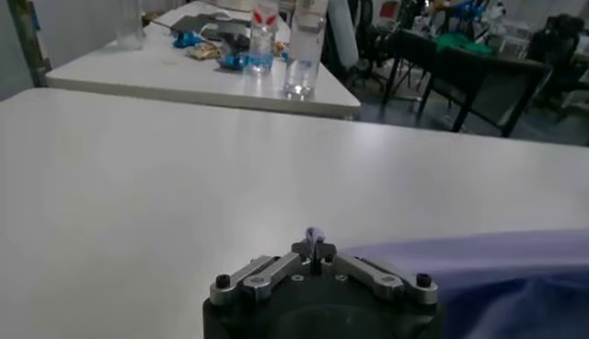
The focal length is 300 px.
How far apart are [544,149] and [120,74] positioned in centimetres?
83.2

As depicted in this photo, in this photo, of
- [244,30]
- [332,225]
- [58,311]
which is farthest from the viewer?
[244,30]

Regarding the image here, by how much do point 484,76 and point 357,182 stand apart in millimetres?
2120

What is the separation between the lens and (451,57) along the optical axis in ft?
7.34

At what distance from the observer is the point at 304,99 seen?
61.3 centimetres

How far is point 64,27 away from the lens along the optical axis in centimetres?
181.3

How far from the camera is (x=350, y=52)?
2.13 m

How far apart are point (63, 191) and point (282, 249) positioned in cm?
21.3

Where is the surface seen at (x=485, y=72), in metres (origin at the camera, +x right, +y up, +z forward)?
(1.263, 0.674, 1.993)

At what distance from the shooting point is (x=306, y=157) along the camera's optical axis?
0.41m

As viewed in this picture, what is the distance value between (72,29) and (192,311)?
237.3 cm

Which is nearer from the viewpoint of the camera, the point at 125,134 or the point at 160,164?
the point at 160,164

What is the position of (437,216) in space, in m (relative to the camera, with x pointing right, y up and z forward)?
(0.163, -0.047, 0.344)

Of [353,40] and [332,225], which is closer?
[332,225]

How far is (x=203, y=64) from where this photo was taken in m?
0.72

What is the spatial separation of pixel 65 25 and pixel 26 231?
2.19 m

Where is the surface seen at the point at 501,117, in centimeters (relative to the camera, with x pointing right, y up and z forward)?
(162.9, 44.7, 237.6)

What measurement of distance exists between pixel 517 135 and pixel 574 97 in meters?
1.86

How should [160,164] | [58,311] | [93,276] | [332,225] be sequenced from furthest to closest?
[160,164] > [332,225] > [93,276] > [58,311]

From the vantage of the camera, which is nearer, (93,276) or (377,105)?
(93,276)

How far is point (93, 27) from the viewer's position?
7.007 feet

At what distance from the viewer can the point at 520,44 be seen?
5523 millimetres

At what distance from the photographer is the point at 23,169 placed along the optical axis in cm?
29.9
